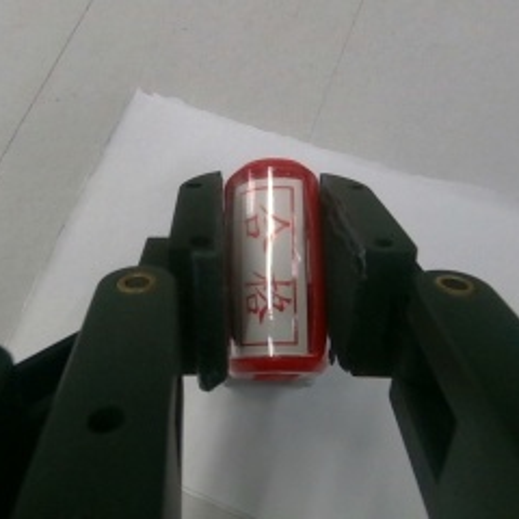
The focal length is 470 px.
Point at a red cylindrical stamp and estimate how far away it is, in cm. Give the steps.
Position in the image: (271, 189)
Edges: (272, 158), (278, 379)
Apparent size = √((278 - 272)² + (379 - 158)²) = 221 px
Real size ≈ 4.9 cm
Distance from the camera = focal length · real size / apparent size = 470 · 4.9 / 221 = 10.4 cm
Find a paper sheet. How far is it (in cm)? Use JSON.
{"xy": [297, 453], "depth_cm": 12.6}
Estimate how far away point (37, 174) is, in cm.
15.1
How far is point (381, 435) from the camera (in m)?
0.127
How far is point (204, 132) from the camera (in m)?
0.152
